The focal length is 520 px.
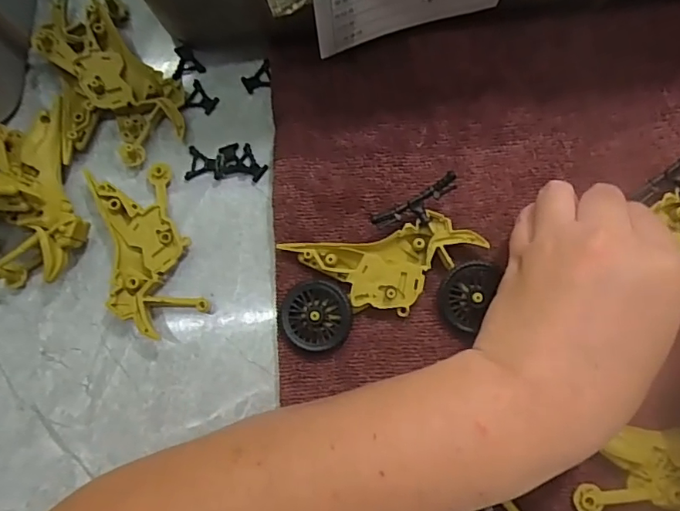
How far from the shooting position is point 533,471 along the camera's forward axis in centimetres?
19.4

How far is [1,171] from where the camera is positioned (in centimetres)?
29.1

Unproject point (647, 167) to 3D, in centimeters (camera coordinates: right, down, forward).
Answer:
(16.7, -4.8, 28.2)

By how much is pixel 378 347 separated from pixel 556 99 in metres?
0.17

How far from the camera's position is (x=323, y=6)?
262 millimetres

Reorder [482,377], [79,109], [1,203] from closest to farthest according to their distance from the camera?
[482,377] < [1,203] < [79,109]

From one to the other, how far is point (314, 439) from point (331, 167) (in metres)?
0.15

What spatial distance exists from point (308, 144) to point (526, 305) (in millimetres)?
152

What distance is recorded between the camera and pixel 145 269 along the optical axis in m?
0.29

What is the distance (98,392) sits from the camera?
29.0 cm

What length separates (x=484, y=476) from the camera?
19.2cm

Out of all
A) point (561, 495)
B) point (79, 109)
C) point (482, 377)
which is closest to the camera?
point (482, 377)

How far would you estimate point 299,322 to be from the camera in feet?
0.90

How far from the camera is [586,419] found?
0.19 m

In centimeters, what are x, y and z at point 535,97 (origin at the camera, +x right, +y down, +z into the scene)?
(11.1, -9.0, 29.5)

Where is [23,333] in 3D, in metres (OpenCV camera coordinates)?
(-0.180, 0.044, 0.296)

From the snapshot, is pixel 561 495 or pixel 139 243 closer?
pixel 561 495

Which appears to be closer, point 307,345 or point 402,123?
point 307,345

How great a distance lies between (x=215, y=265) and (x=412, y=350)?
0.12 meters

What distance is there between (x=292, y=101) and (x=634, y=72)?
0.20m

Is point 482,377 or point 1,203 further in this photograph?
point 1,203

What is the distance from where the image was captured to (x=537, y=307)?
0.21 metres

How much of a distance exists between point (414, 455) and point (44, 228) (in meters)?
0.23
